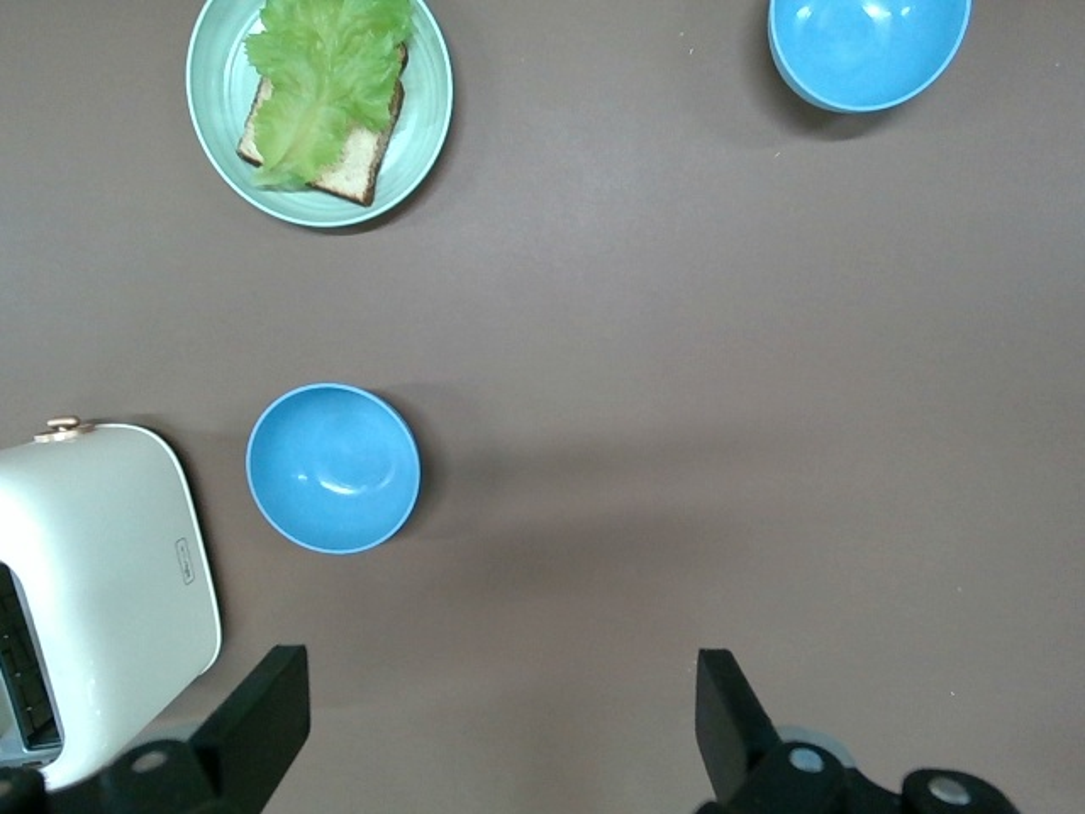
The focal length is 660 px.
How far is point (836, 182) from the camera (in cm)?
50.0
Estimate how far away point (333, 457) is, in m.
0.545
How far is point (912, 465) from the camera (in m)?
0.540
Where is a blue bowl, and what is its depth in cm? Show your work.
Pixel: (333, 468)
Edge pixels: (246, 468), (421, 468)
Size in pixels = 421 - 246 = 175 px
Physical size ≈ 13.5 cm
Depth = focal length * physical size / size in pixels = 660 * 13.5 / 175 = 50.9 cm
